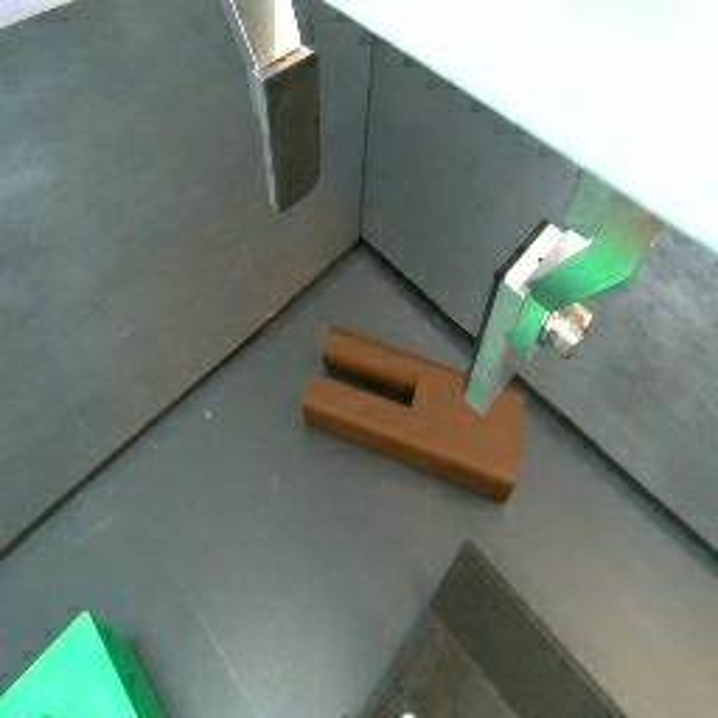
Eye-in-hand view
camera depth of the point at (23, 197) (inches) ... 10.9
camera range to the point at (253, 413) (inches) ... 13.2
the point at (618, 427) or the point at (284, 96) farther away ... point at (618, 427)
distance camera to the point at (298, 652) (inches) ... 10.2
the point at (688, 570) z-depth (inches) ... 11.1
